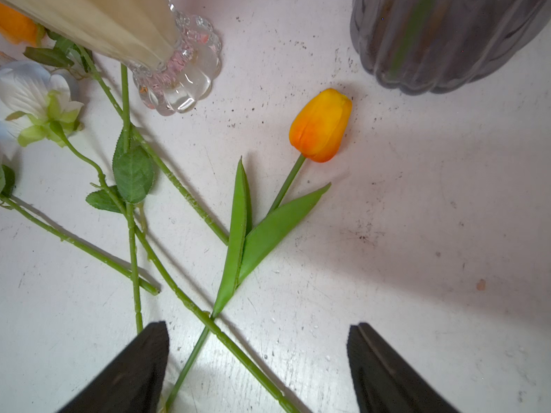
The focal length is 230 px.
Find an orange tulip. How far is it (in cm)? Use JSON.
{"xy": [321, 125], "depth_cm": 15.1}
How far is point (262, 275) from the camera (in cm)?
18.3
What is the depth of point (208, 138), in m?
0.212
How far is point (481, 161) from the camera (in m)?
0.148
